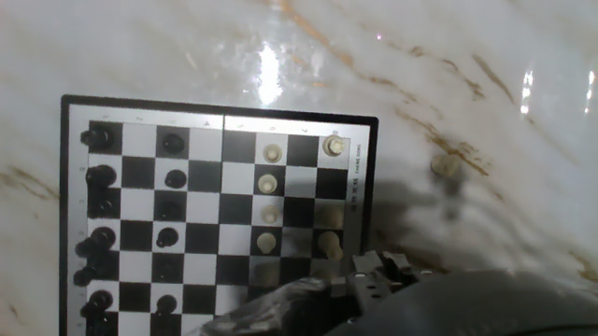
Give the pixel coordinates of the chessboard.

column 215, row 219

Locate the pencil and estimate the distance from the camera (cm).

not in frame

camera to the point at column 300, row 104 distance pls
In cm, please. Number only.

31

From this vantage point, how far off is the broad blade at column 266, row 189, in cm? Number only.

not in frame

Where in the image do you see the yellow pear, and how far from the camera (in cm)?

no yellow pear in this image

